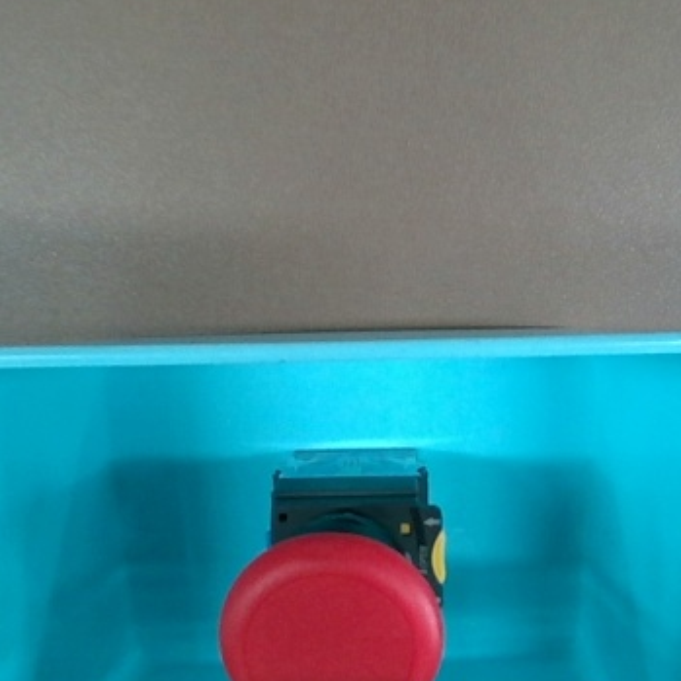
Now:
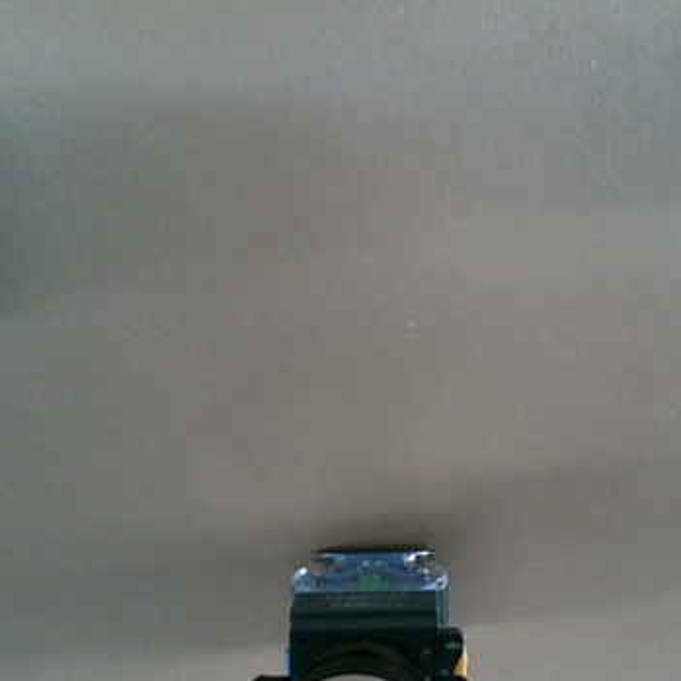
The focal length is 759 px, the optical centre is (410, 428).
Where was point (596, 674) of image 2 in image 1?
out of view
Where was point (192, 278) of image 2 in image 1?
out of view
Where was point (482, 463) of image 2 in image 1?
out of view
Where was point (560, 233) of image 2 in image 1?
out of view
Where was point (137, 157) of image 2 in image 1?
out of view
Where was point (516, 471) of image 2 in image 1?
out of view
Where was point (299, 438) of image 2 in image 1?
out of view
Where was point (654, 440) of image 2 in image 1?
out of view
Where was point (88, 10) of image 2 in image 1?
out of view
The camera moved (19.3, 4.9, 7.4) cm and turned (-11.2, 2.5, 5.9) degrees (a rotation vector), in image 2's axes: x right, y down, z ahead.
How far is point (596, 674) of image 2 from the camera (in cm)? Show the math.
Same point in image 1: out of view, so can't triangulate
Estimated depth ≈ 22.0 cm
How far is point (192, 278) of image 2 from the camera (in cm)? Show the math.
Same point in image 1: out of view, so can't triangulate
Estimated depth ≈ 16.3 cm
